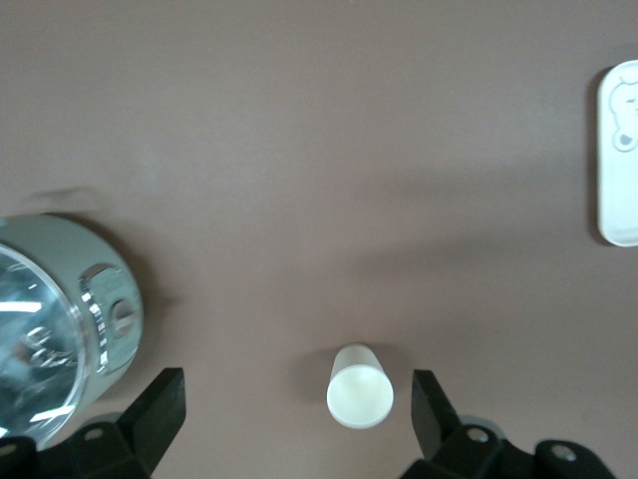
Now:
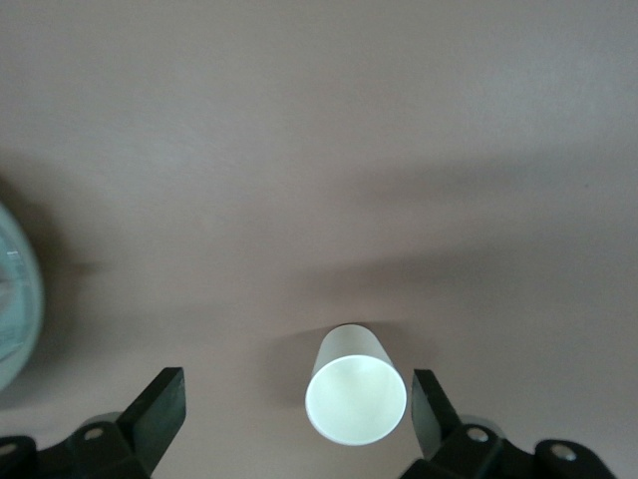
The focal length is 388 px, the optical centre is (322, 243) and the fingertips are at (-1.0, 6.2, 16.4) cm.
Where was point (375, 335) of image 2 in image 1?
[373, 353]
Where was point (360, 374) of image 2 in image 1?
[362, 381]
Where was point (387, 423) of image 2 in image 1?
[380, 414]
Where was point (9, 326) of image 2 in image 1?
[130, 344]
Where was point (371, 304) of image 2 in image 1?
[371, 330]
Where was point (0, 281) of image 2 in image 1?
[129, 314]
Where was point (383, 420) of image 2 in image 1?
[377, 412]
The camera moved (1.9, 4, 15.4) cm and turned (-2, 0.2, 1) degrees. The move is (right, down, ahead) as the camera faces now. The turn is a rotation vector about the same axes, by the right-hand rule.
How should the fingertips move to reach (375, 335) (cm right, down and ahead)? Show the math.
Match in image 1: (373, 353)
Lens distortion: small
Without the rotation = (373, 353) rotated by (2, -0.2, -1) degrees = (373, 338)
Parallax in y = 338 - 335 = 3 px, too small to triangulate
Estimated depth ~ 36.2 cm
Right of the camera = (x - centre x) * depth / focal length = (375 - 322) * 36.2 / 388 = 4.9 cm
Down from the camera = (y - centre y) * depth / focal length = (335 - 243) * 36.2 / 388 = 8.6 cm
From the fingertips = (right, down, depth) - fingertips = (4.9, 8.6, 36.2) - (-1.0, 6.2, 16.4) = (5.9, 2.4, 19.8) cm
Between the fingers? no
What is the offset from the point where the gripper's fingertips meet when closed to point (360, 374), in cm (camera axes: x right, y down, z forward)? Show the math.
Match in image 1: (362, 381)
Lens distortion: small
Without the rotation = (362, 381) rotated by (2, -0.2, -1) degrees = (362, 365)
Parallax in y = 365 - 374 = -9 px, too small to triangulate
Estimated depth ~ 37.1 cm
Right of the camera = (x - centre x) * depth / focal length = (360 - 322) * 37.1 / 388 = 3.6 cm
Down from the camera = (y - centre y) * depth / focal length = (374 - 243) * 37.1 / 388 = 12.5 cm
From the fingertips = (right, down, depth) - fingertips = (3.6, 12.5, 37.1) - (-1.0, 6.2, 16.4) = (4.6, 6.3, 20.7) cm
Between the fingers? no
